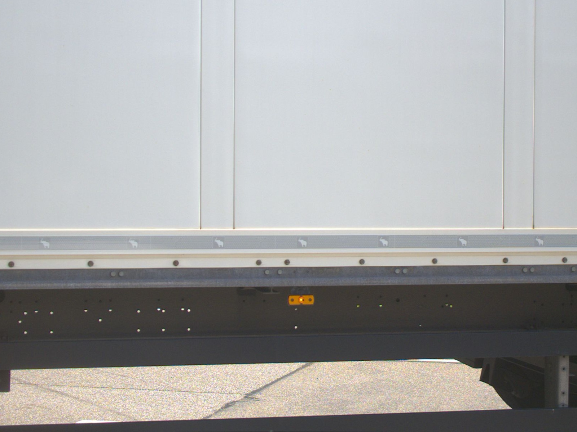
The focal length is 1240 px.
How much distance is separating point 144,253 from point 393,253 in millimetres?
957

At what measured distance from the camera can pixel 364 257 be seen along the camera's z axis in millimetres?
4753

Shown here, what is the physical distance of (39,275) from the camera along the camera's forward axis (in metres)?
4.85

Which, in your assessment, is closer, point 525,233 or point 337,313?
point 337,313

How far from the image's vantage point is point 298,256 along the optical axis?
474 cm

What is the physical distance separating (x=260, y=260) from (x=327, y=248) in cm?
26

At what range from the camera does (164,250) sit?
4.63 m

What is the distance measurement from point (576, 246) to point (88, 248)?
1.91 meters

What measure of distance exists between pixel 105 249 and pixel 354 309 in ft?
3.23

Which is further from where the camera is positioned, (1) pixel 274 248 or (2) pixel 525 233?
(2) pixel 525 233

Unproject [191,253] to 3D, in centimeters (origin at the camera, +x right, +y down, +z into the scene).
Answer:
(-36, 14, 462)

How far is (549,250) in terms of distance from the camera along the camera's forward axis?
489cm

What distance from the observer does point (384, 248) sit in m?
4.75

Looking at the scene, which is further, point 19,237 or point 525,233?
point 525,233

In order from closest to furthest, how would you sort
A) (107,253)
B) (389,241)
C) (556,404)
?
(107,253) < (389,241) < (556,404)

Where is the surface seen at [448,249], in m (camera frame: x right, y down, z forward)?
(0.62, 0.13, 4.82)

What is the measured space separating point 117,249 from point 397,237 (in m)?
1.22

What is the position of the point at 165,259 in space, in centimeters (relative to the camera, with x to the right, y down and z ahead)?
(-46, 16, 461)

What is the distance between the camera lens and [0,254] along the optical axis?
177 inches

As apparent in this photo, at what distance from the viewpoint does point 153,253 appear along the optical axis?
4.59 meters

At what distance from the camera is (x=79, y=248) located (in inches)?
180

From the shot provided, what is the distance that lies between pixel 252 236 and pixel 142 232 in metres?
0.45

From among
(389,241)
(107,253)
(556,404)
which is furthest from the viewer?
(556,404)
